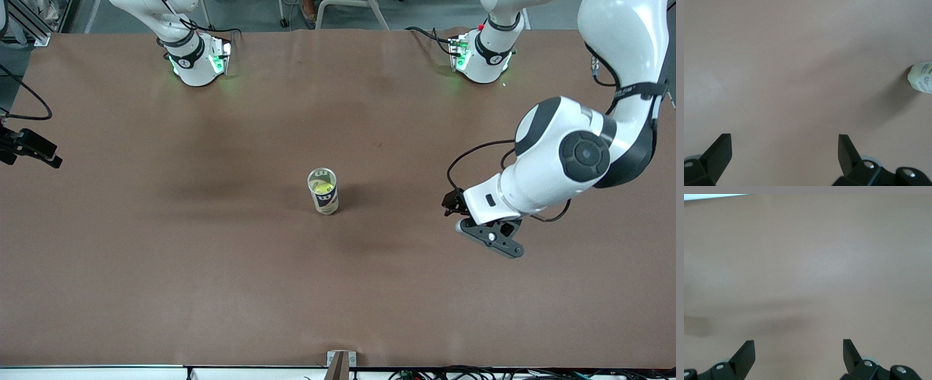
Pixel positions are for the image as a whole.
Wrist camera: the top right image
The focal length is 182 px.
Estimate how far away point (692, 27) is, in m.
0.412
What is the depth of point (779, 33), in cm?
43.0
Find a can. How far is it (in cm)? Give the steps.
Pixel: (928, 78)
Edge pixels: (926, 62), (926, 93)
Size in the image = 93 - 62 = 31 px
Physical size ~ 7.2 cm
Distance from the camera = focal length * physical size / size in the image = 182 * 7.2 / 31 = 42.3 cm
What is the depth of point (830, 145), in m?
0.465
